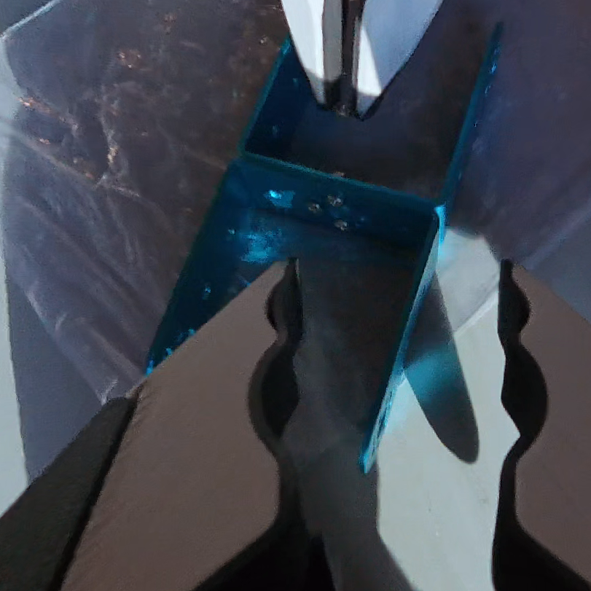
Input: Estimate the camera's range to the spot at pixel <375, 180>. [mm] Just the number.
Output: 175
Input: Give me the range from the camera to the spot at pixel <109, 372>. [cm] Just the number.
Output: 17.4
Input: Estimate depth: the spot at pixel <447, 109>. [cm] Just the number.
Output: 17.7
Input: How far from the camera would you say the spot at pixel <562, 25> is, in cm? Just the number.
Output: 17.8
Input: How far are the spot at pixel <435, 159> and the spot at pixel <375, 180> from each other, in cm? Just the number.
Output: 1.9
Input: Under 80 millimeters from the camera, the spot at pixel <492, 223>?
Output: No
